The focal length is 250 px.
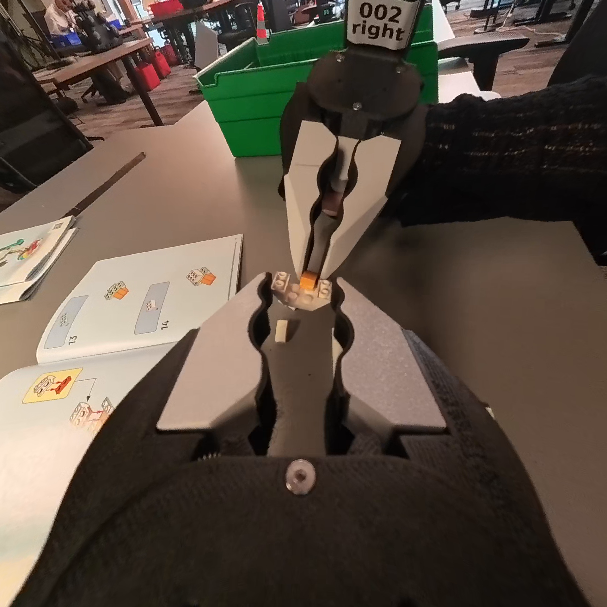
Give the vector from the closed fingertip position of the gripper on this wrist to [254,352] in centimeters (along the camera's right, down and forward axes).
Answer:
(-1.6, 3.1, -6.9)

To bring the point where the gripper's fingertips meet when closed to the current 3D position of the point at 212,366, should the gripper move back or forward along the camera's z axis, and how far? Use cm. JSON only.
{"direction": "back", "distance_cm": 7.3}

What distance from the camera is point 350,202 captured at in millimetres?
148

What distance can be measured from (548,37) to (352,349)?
16.007 feet

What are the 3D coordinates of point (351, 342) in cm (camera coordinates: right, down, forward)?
(1.7, 1.4, 9.0)

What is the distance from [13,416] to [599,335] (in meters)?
0.383

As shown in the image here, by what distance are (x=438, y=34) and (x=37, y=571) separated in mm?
1388

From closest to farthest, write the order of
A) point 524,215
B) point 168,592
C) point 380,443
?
point 168,592
point 380,443
point 524,215

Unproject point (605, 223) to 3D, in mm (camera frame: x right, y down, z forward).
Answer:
(278, -73, 234)

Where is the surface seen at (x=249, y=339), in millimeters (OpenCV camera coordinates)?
(-19, 13, 89)

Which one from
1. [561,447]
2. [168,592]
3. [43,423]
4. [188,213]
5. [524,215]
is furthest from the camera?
[188,213]

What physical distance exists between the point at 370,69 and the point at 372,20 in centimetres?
2.2

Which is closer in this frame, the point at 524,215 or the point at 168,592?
the point at 168,592

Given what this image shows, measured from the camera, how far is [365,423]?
0.068 m

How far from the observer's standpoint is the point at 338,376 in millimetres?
81

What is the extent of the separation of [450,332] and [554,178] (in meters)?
0.180

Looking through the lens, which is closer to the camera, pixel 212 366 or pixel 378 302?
pixel 212 366

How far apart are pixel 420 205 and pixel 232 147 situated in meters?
0.297

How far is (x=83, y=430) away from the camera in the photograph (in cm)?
16.0

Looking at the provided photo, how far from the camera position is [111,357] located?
19.5 centimetres

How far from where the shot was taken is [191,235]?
295 mm

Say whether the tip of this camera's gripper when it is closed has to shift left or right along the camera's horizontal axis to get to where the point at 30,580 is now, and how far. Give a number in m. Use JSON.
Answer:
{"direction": "left", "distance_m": 0.045}

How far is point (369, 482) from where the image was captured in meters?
0.050

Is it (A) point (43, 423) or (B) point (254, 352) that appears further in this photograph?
(A) point (43, 423)

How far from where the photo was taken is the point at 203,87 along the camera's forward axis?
0.324m

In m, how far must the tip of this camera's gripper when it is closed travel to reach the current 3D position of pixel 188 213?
0.247

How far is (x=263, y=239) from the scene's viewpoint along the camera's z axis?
0.270 m
